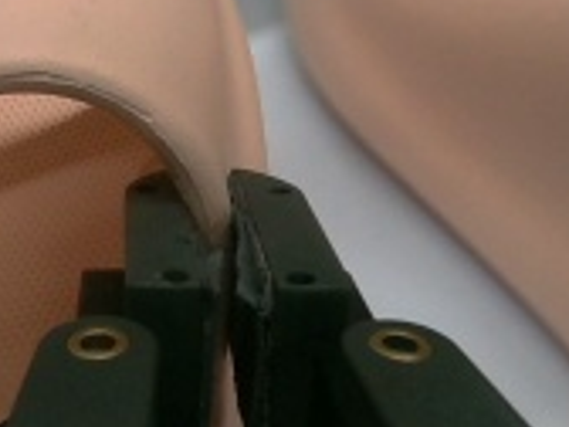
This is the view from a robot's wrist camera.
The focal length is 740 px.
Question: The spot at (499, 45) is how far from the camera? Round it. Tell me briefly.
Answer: It's roughly 17 centimetres from the lens.

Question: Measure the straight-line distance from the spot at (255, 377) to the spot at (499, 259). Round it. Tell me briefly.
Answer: That's roughly 12 centimetres.

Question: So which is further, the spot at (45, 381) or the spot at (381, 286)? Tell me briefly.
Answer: The spot at (381, 286) is further away.

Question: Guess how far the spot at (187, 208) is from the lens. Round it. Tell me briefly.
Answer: The depth is 10 centimetres.

